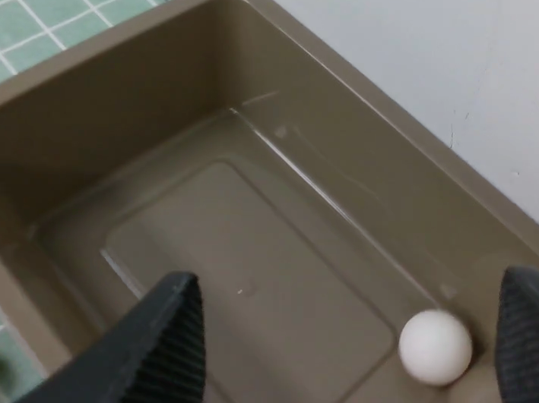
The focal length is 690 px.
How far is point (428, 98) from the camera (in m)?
0.38
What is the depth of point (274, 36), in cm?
42.6
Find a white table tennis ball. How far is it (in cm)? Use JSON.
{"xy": [435, 337], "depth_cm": 37.8}
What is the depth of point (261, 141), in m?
0.48
